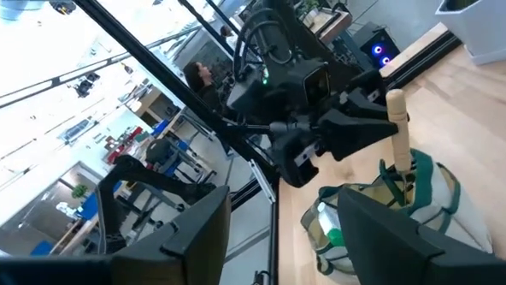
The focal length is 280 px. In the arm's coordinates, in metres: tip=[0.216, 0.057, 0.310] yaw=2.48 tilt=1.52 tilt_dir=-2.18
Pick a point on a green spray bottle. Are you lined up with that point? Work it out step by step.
Green spray bottle: pixel (332, 235)
Where the gripper would land if it went straight down: below the picture
Offset right in the picture ≈ -0.058 m
Offset up in the picture ≈ 0.144 m
Picture right, in the arm's axes = (cos(yaw), sin(yaw)) = (cos(2.48), sin(2.48)) = (-0.789, 0.614)
Picture up, in the arm's axes = (-sin(yaw), cos(yaw)) = (-0.614, -0.789)
Move = offset right × picture right + offset up × picture up = -0.058 × (-0.789, 0.614) + 0.144 × (-0.614, -0.789) = (-0.043, -0.149) m
Goal = tip + move = (0.216, 0.057) + (-0.043, -0.149) = (0.173, -0.092) m
Distance to move = √((-0.043)² + (-0.149)²) = 0.155 m
Lined up (within 0.02 m)? 0.155 ≥ 0.02, so no
